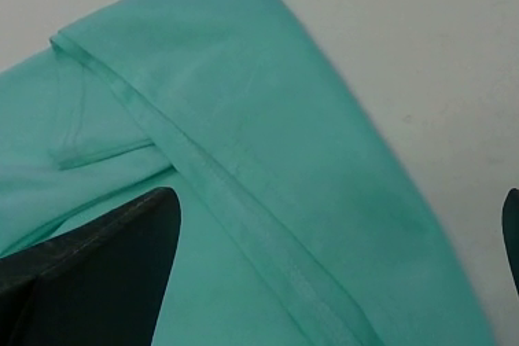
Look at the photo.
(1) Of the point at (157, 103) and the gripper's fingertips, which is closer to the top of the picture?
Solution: The point at (157, 103).
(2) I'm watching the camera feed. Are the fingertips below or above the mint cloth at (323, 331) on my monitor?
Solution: Above.
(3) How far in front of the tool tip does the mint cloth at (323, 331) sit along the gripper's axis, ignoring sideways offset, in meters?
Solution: 0.006 meters.
